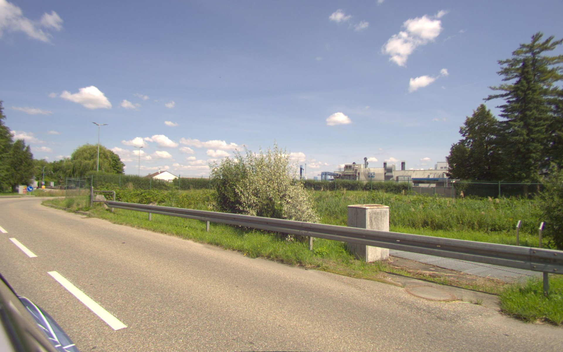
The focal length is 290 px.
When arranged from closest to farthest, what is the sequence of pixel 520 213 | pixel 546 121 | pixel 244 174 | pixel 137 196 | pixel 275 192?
pixel 275 192, pixel 244 174, pixel 520 213, pixel 137 196, pixel 546 121

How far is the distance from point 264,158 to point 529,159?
103 ft

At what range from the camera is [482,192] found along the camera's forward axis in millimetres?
35681

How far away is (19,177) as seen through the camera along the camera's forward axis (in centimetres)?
5284

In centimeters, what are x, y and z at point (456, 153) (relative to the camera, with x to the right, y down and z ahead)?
(2326, -275, 3793)

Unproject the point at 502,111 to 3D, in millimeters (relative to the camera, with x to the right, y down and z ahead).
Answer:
(23489, -6444, 30485)

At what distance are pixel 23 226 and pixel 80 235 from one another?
12.9ft

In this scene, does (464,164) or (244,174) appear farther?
(464,164)

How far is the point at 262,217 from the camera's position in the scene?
758cm

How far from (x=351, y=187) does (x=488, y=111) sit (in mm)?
19928

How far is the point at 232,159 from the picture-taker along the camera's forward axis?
10357mm

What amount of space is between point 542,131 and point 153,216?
34.1 meters

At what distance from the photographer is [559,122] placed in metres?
27.6

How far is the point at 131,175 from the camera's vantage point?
120 ft

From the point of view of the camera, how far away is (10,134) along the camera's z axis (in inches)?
2235

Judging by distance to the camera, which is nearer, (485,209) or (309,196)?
(309,196)

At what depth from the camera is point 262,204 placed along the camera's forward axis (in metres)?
8.58

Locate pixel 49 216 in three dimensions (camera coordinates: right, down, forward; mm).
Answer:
(-11220, 1985, 14451)

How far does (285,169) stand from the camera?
9.44 metres

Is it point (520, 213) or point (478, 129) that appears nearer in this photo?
point (520, 213)

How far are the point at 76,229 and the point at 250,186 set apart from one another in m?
6.34

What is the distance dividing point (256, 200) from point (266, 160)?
1.50 metres

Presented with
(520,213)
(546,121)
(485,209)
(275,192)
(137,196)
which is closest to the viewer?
(275,192)
